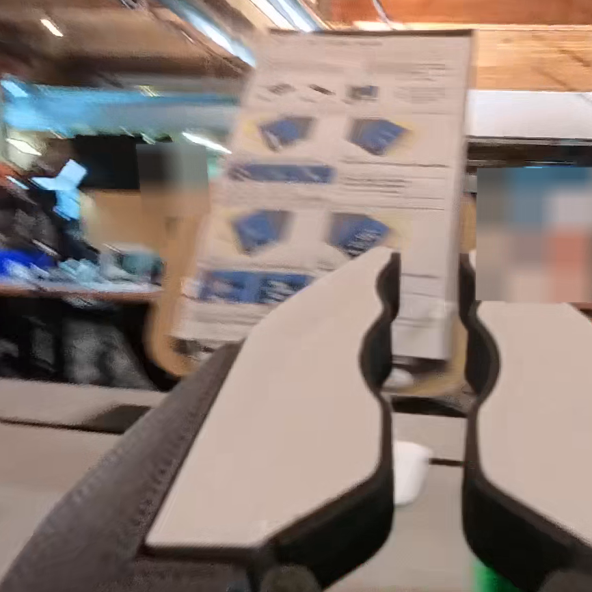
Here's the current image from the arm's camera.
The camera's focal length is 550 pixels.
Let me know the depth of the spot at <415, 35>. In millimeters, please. About 699 millimeters.
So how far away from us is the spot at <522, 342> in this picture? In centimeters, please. Its depth is about 9.0 centimeters.
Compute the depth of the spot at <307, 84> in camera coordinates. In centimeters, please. Somewhere near 70.8 centimeters.
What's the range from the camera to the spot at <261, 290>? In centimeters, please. It's about 60.5 centimeters away.
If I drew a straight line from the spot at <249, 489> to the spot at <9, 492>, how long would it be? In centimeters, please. 65.2 centimeters or so.
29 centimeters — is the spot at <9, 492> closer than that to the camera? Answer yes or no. no
